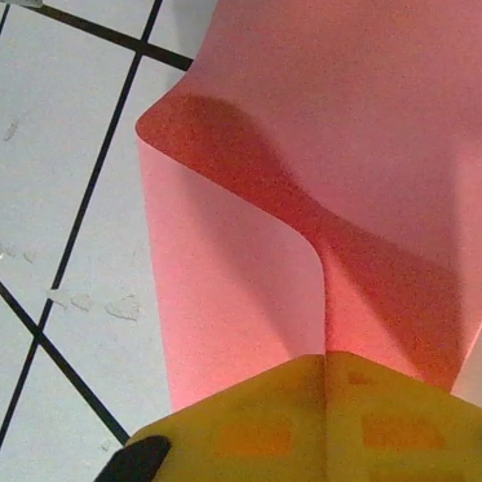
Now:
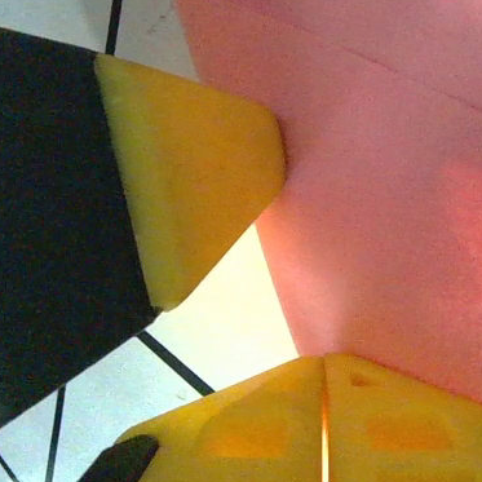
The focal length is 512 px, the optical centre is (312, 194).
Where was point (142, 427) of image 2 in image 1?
on the gripper
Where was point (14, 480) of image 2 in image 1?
out of view
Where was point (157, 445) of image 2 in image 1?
on the gripper
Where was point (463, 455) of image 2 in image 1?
on the gripper
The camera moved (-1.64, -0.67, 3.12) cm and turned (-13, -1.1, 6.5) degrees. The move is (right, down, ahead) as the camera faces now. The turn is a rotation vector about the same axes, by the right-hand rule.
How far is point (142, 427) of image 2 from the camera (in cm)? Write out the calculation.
Match in image 1: it moves with the camera, so can't triangulate
Estimated depth ~ 6.7 cm
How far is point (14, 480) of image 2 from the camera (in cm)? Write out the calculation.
Match in image 1: out of view, so can't triangulate
Estimated depth ~ 18.9 cm
